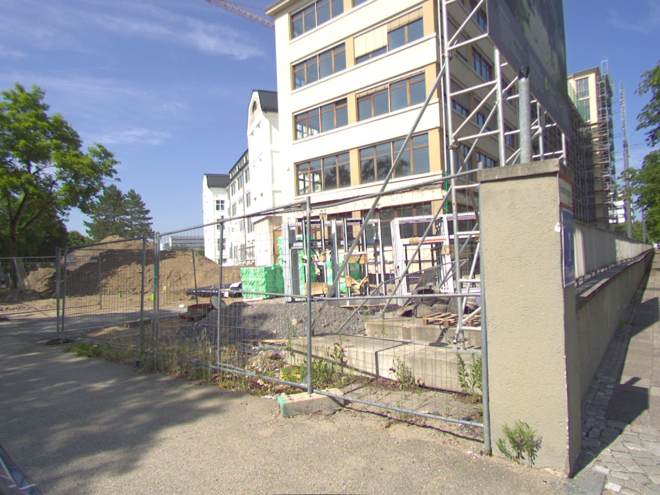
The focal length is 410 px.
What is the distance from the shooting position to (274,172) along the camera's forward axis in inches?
1735

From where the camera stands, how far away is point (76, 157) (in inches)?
952

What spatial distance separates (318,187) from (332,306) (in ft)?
90.1

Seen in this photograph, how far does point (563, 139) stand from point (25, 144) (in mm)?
24357

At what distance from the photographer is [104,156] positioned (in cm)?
2499

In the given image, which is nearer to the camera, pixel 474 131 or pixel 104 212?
pixel 474 131

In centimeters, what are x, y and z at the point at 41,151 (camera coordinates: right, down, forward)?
(-1540, -498, 2156)

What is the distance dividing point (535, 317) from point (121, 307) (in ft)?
48.0

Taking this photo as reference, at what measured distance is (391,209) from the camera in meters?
26.7

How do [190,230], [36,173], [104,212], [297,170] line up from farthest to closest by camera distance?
[104,212], [297,170], [36,173], [190,230]

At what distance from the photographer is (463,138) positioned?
437 centimetres

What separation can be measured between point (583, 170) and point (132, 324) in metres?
71.9

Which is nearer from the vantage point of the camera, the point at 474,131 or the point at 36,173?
the point at 474,131

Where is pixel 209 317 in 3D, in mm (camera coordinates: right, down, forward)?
(-2940, 1647, 9978)

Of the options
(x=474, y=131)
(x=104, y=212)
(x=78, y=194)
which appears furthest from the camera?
(x=104, y=212)

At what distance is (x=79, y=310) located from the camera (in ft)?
51.4

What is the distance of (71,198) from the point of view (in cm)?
2175

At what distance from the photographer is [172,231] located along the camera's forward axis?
5.97 m

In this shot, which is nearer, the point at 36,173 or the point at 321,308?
the point at 321,308

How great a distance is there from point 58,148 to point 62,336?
17.6 meters

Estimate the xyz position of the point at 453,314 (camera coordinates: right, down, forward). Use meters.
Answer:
(2.00, 1.06, 6.72)

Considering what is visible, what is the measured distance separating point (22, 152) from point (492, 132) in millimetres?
25155

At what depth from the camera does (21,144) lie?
2068 cm
